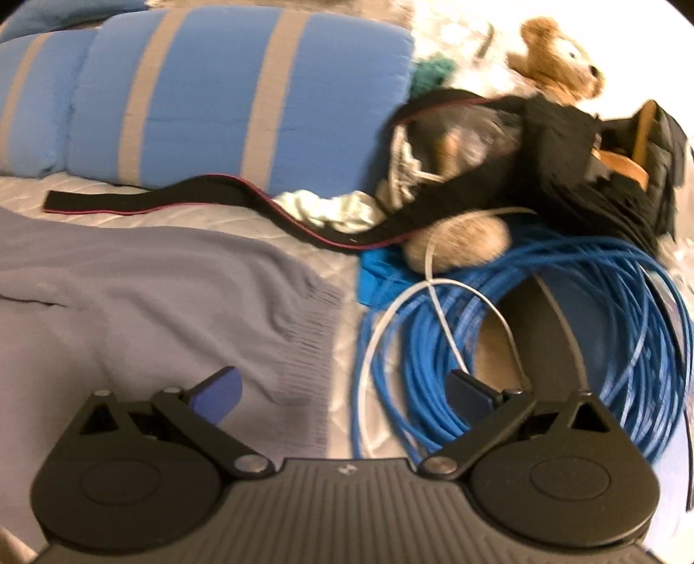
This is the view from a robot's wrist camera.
Please report the distance between the lens and the spot at pixel [572, 96].
Somewhere near 47.8 cm.
Straight-line distance, the spot at pixel [243, 50] to the spot at pixel [309, 227]?
It comes to 29.8 cm.
What's the camera depth reading for the spot at pixel [243, 50]?
Close to 35.9 cm.
Of the spot at pixel [550, 89] and the spot at pixel [481, 188], which one is farther from the camera?
The spot at pixel [550, 89], I'd say.
From the spot at pixel [550, 89], how far is the spot at pixel [572, 96]?
Somewhere around 7.0 cm.
From where this photo was taken, how far away is the spot at pixel [309, 227]?
41.4 cm from the camera.
Need depth of the spot at pixel [383, 224] from the camera.
41.1 cm or so.
Say the depth of the spot at pixel [141, 66].
Somewhere near 34.3 cm.
